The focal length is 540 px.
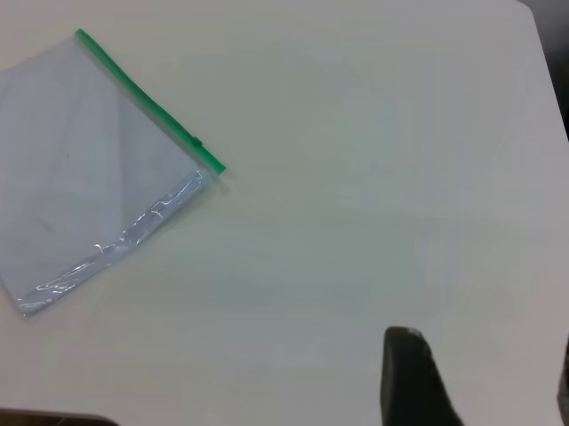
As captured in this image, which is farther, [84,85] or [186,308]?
[84,85]

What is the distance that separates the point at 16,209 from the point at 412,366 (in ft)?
1.759

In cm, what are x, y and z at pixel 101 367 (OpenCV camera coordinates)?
(-15.2, 12.9, 46.5)

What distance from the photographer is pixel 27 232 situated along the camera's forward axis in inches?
21.15

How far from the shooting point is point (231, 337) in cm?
47.5

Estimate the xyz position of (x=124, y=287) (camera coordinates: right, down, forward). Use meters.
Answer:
(-0.144, 0.065, 0.503)

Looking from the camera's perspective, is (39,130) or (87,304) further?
(39,130)

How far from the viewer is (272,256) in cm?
51.5

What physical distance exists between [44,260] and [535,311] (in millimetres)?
454

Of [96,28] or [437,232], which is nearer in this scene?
[437,232]

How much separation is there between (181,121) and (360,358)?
1.059ft

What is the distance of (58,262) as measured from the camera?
0.520 metres

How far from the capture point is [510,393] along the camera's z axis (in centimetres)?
44.4

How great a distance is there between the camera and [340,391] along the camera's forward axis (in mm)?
448

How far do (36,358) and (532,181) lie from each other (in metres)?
0.500

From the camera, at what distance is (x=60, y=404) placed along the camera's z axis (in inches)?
17.76

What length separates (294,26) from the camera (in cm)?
67.7

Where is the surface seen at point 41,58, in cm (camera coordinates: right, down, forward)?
(-28.7, -19.3, 65.8)

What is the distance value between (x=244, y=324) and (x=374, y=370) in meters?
0.119

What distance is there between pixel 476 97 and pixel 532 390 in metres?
0.323

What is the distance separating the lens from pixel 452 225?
1.728ft
